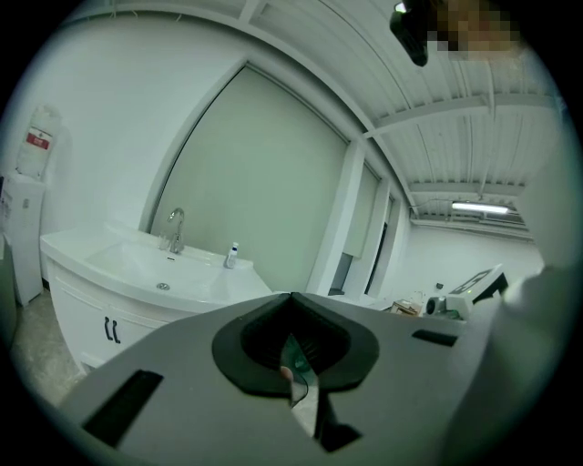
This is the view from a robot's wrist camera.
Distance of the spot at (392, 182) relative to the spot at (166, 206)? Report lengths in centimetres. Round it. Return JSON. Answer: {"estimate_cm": 303}
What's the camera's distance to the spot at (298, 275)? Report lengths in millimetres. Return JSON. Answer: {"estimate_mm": 1361}
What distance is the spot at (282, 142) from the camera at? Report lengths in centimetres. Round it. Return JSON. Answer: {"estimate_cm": 111}
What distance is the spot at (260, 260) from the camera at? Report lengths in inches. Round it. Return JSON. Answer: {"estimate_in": 44}
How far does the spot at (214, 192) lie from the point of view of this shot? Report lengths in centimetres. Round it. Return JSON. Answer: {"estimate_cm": 88}
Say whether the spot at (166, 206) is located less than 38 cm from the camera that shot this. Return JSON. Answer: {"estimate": false}
